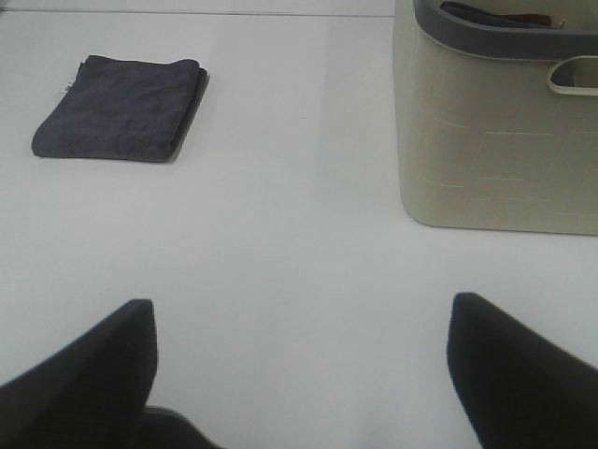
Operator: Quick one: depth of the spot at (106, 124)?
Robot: 52.2 cm
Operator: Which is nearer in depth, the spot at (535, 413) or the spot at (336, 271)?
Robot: the spot at (535, 413)
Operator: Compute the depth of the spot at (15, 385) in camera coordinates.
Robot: 7.8 cm
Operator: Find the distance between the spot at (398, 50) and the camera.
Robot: 51.3 cm
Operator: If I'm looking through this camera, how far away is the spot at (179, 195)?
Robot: 47.7 cm
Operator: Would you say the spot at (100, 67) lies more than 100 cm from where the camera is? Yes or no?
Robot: no
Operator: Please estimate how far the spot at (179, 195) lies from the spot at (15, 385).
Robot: 40.8 cm
